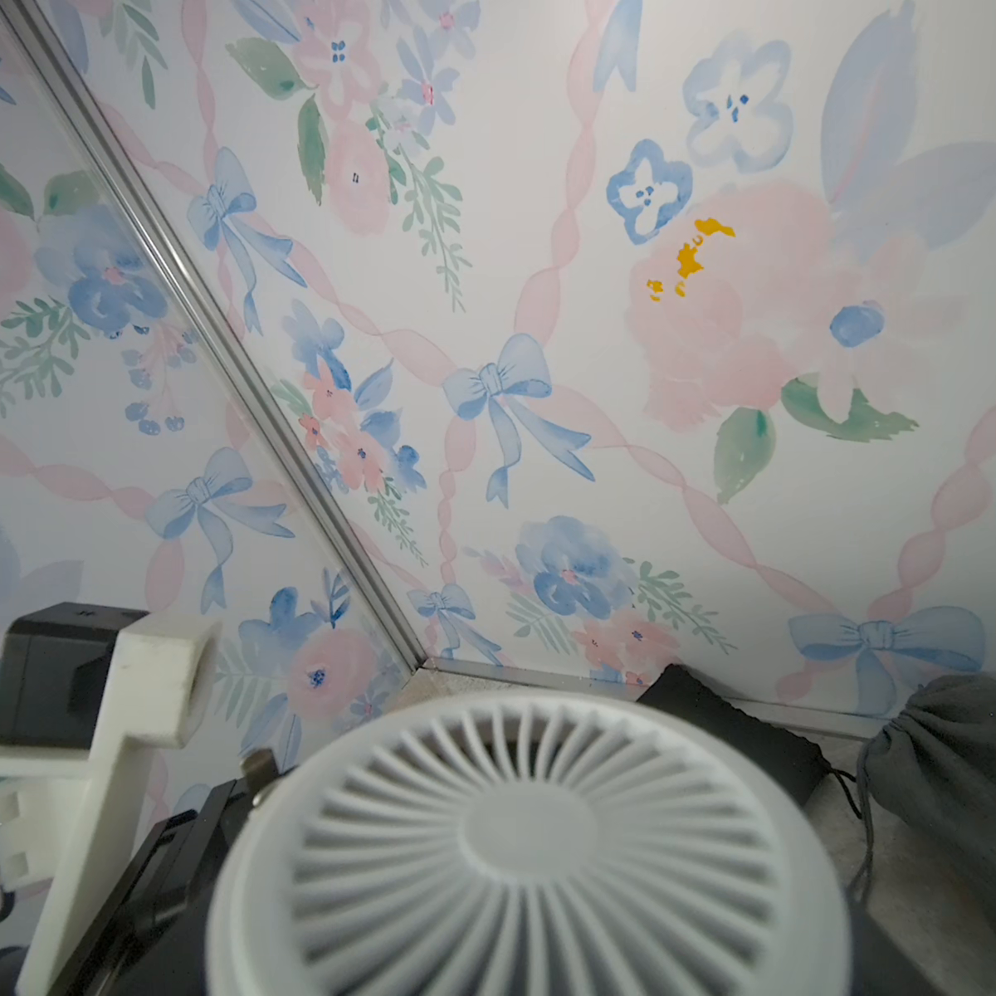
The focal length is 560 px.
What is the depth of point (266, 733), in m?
0.825
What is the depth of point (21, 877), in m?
0.148
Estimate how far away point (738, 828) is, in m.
0.066
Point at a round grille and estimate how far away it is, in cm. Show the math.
Position in the image: (512, 842)
Edge pixels: (237, 843), (818, 843)
Span in pixels = 818 - 237 = 581 px
Actual span ≈ 6.7 cm
Distance = focal length × actual span / span in pixels = 560 × 6.7 / 581 = 6.5 cm
